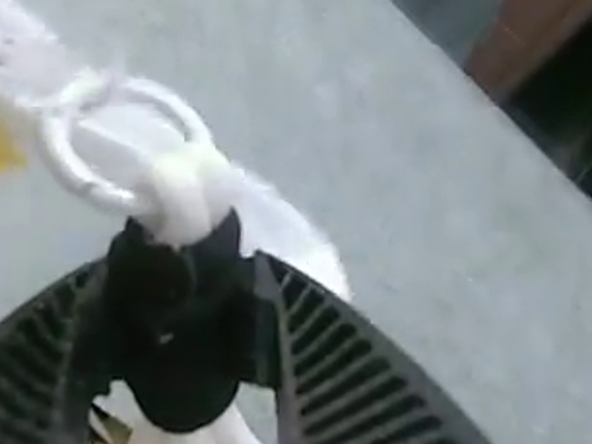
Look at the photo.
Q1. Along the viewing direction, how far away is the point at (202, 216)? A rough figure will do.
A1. That's 12 cm.

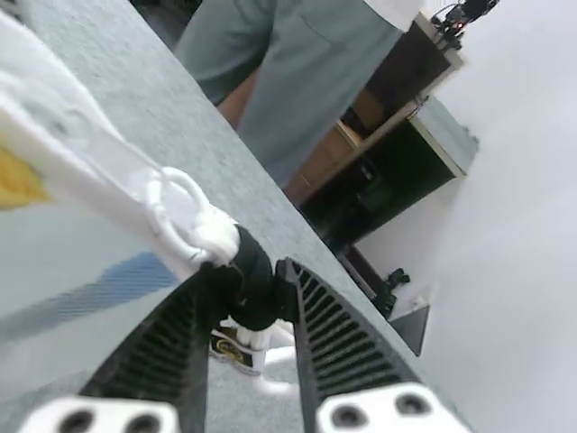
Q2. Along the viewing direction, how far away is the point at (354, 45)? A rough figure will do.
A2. That's 65 cm.

